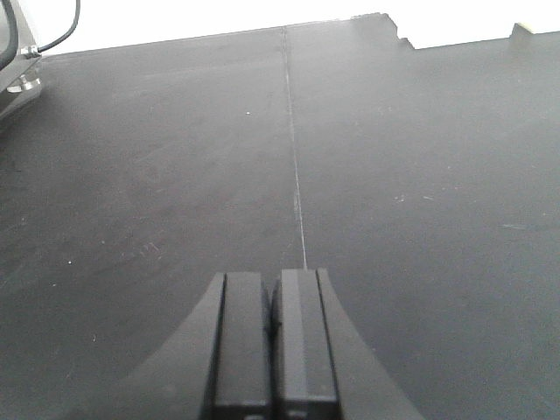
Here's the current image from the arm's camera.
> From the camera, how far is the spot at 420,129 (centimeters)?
41.9 centimeters
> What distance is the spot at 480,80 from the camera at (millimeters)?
485 millimeters
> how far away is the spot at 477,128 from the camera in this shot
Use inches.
16.0 inches
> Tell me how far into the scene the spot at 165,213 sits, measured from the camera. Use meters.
0.367 meters
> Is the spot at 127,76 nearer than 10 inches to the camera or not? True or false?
False
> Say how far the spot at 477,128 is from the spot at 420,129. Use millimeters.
50 millimeters
